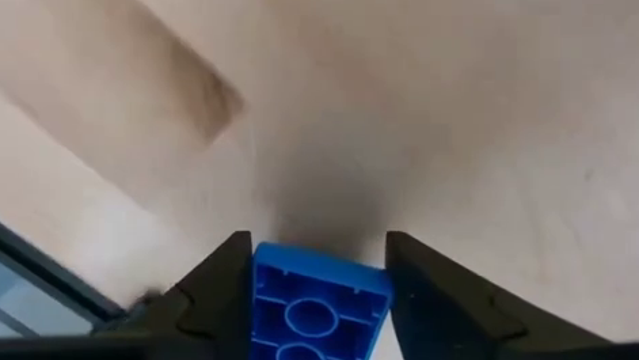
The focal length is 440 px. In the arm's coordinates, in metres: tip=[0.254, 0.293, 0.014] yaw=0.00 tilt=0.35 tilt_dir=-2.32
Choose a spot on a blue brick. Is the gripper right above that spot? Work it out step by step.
Blue brick: pixel (311, 326)
Where the gripper would land: (322, 250)
Error right in the image: about 0.000 m
Error up in the image: about -0.010 m
Image right, in the arm's axes = (cos(yaw), sin(yaw)) = (cos(0.00), sin(0.00)) = (1.000, 0.000)
Image up, in the arm's axes = (-sin(yaw), cos(yaw)) = (0.000, 1.000)
Move = error right * image right + error up * image up = 0.000 * (1.000, 0.000) + (-0.010) * (0.000, 1.000) = (0.000, -0.010) m
Goal = tip + move = (0.254, 0.293) + (0.000, -0.010) = (0.254, 0.283) m
Length of the move = sqrt(0.000^2 + (-0.010)^2) = 0.010 m
Lined up (within 0.02 m)? 0.010 < 0.02, so yes
